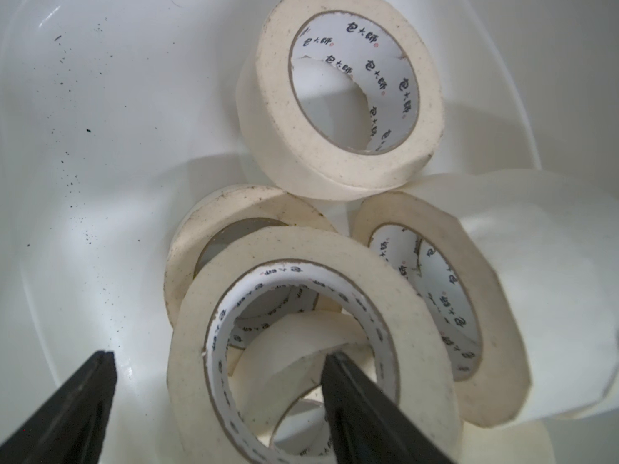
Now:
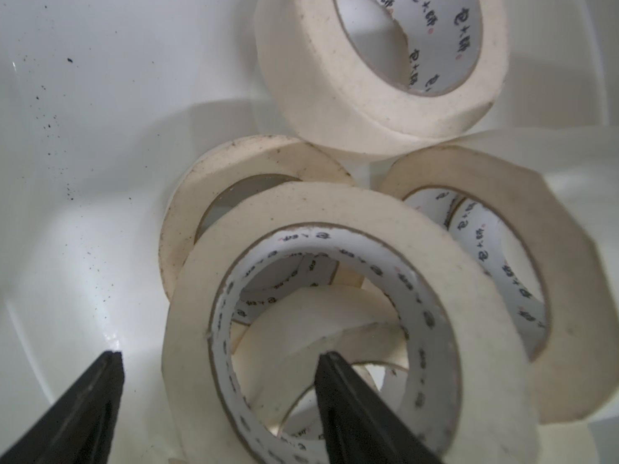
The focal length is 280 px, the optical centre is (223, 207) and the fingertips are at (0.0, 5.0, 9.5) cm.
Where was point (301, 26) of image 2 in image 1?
[267, 110]
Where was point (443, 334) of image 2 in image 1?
[387, 345]
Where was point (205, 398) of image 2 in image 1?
[200, 404]
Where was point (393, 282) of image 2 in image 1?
[355, 306]
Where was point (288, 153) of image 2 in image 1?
[269, 200]
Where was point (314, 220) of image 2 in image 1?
[286, 257]
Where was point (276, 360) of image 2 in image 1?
[264, 379]
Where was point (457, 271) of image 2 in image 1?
[396, 293]
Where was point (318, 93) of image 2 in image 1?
[285, 157]
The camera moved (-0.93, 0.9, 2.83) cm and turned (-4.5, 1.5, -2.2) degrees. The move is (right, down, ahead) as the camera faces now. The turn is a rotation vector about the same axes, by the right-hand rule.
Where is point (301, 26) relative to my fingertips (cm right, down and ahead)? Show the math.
Match in image 1: (267, 110)
Lens distortion: small
Corrected for the turn = (267, 110) rotated by (4.5, -1.5, 2.2) degrees = (265, 87)
Parallax in y = 87 − 26 = 61 px
Pixels from centre = 87 − 207 = -120 px
Depth = (focal length × move down − pixels from centre × move ahead) ÷ parallax = (280 × 0.9 − (-120) × 2.83) ÷ 61 = (252 − (-339.6)) ÷ 61 = 591.6 ÷ 61 = 9.7 cm
Right of the camera ≈ 2.7 cm
Down from the camera ≈ -5.9 cm
Offset = (right, down, depth) − fingertips = (2.7, -5.9, 9.7) − (0.0, 5.0, 9.5) = (2.7, -10.9, 0.2) cm
Between the fingers? no
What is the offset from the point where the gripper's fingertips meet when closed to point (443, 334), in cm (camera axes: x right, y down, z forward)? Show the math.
Match in image 1: (387, 345)
Lens distortion: small
Corrected for the turn = (387, 345) rotated by (4.5, -1.5, 2.2) degrees = (367, 323)
Parallax in x = 367 − 443 = -76 px
Pixels from centre = 367 − 223 = 144 px
Depth = (focal length × move right − pixels from centre × move ahead) ÷ parallax = (280 × (-0.93) − 144 × 2.83) ÷ (-76) = (-260.4 − 407.52) ÷ (-76) = -667.92 ÷ (-76) = 8.8 cm
Right of the camera ≈ 6.9 cm
Down from the camera ≈ 3.7 cm
Offset = (right, down, depth) − fingertips = (6.9, 3.7, 8.8) − (0.0, 5.0, 9.5) = (6.9, -1.3, -0.7) cm
Between the fingers? no
